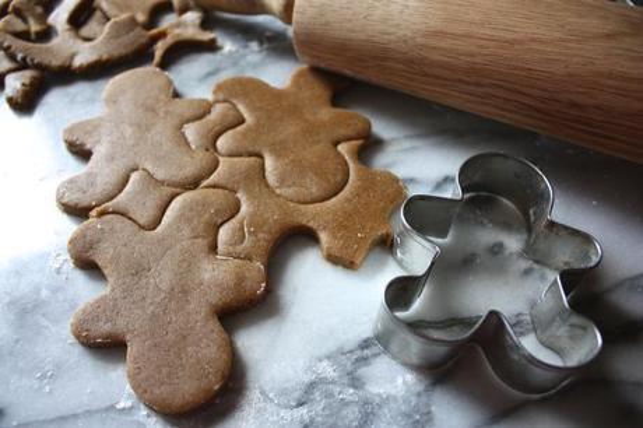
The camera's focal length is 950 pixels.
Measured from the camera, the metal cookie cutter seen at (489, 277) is 0.34 m away.
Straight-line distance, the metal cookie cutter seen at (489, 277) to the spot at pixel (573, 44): 0.09 m.
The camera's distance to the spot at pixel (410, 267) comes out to 0.34 m.
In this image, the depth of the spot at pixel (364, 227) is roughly 0.35 m.
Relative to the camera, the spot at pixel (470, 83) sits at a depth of 0.36 m.
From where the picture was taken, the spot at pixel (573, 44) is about 0.35 m away.
